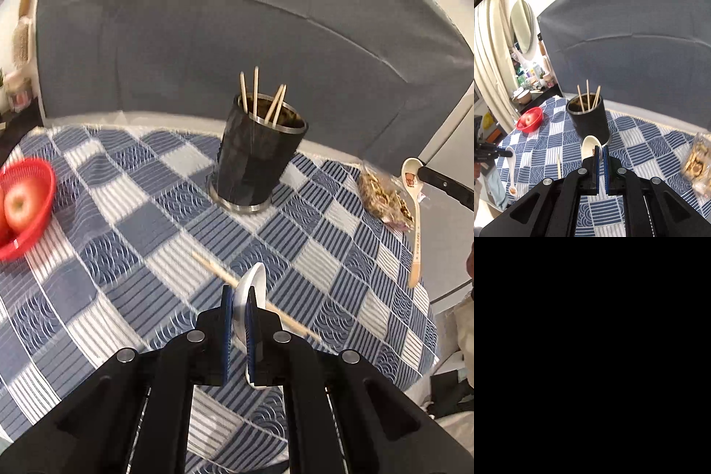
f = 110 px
The cream spoon at pixel (589,148) is at a depth of 0.141 metres.
The spot at pixel (525,180) lies at roughly 0.322 metres from the camera.
Relative to the camera, the black cylindrical utensil holder at pixel (591,120) sits at a depth of 0.291 metres.
The estimated distance from the black cylindrical utensil holder at pixel (591,120) to the red basket at pixel (533,125) is 0.354 metres.
From where the picture was taken, the red basket at pixel (533,125) is about 0.498 metres away.
Going straight from the spot at pixel (688,128) to the spot at pixel (570,112) covers 0.438 metres.
The real-world distance between the cream spoon at pixel (589,148) and the spot at pixel (687,94) is approximately 0.371 metres.
The segment joining the spot at pixel (525,180) and the spot at pixel (565,35) has a length of 0.669 metres.
